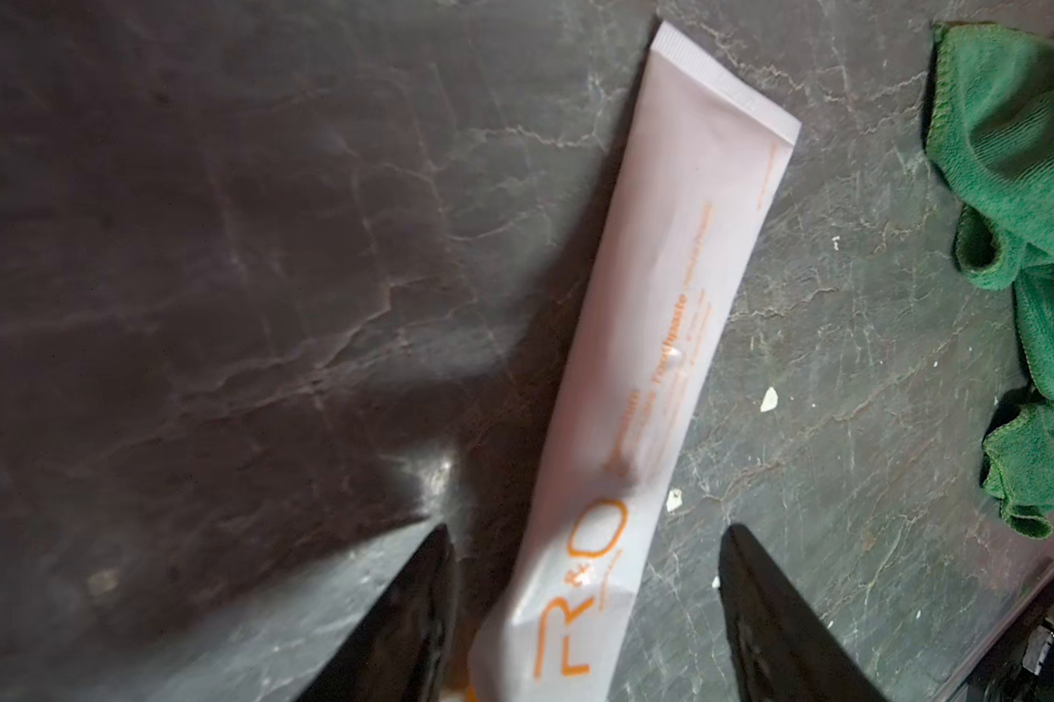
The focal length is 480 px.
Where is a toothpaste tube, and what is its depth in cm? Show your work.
Pixel: (678, 273)
Opposite edges: (566, 362), (697, 401)
Size in pixels = √((697 − 566)² + (401 − 362)²) = 137 px
Physical size ≈ 3.6 cm
Depth = focal length × physical size ÷ size in pixels = 480 × 3.6 ÷ 137 = 12.6 cm
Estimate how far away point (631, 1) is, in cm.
11.5
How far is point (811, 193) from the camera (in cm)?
16.3
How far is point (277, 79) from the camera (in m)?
0.082
